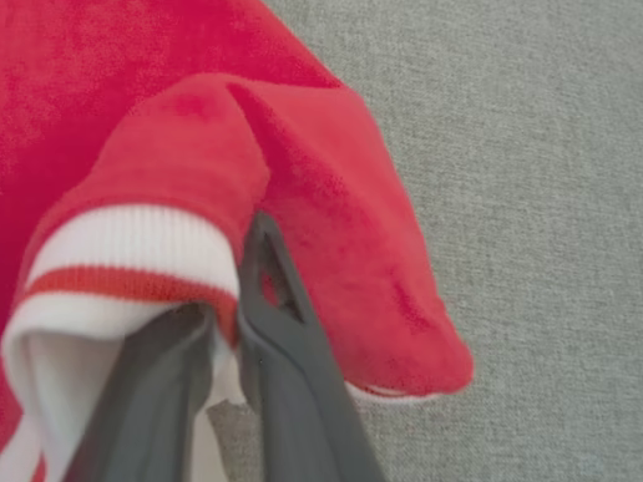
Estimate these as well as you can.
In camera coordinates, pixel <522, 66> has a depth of 236 millimetres.
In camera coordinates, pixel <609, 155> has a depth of 238 millimetres.
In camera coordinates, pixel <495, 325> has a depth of 191 millimetres.
